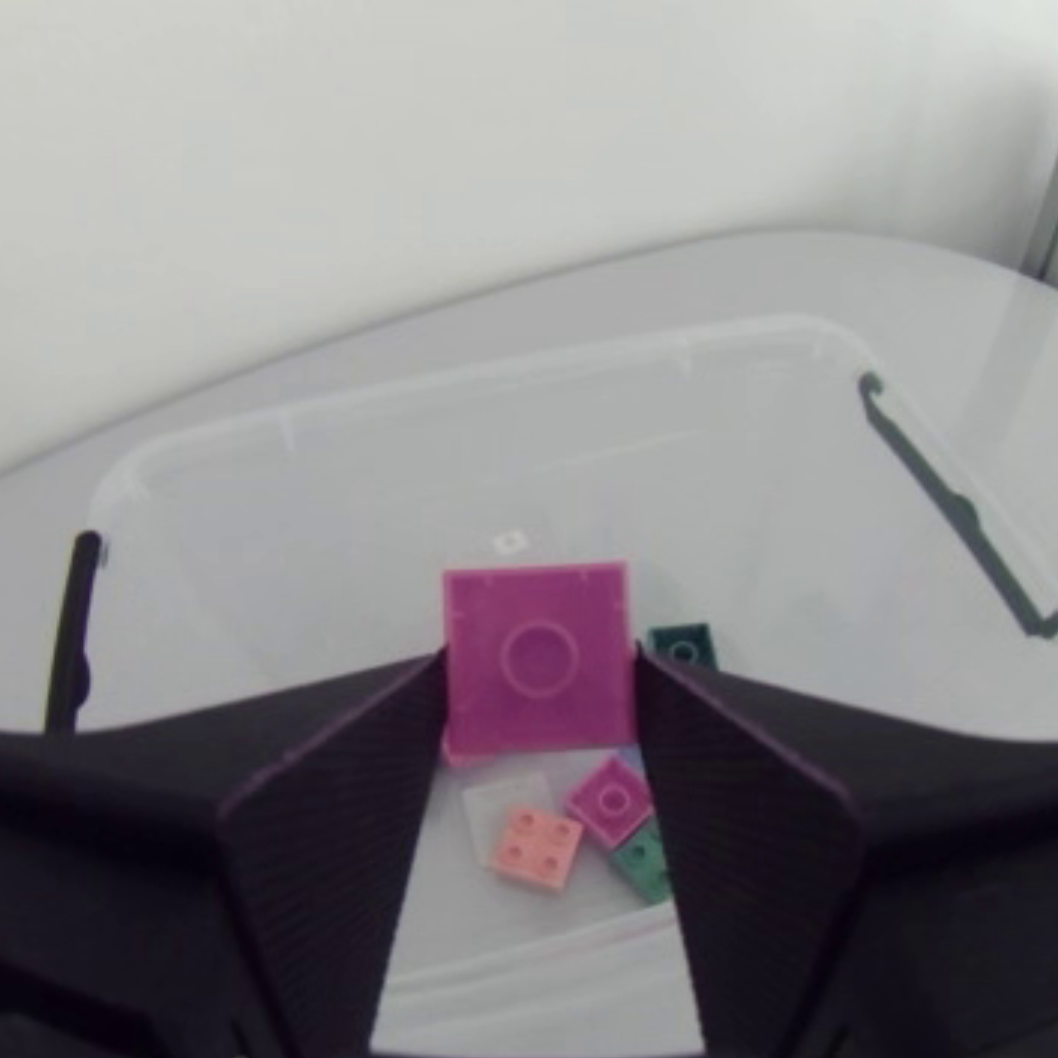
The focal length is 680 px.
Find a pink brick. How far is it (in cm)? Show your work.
Pixel: (537, 651)
Endpoints: (532, 569), (540, 755)
Span in the image = sqrt((540 - 532)^2 + (755 - 569)^2) = 186 px
Physical span ≈ 3.1 cm
Depth = focal length * physical span / span in the image = 680 * 3.1 / 186 = 11.3 cm
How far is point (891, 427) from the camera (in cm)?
22.4
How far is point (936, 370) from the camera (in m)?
0.516
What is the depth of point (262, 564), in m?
0.240
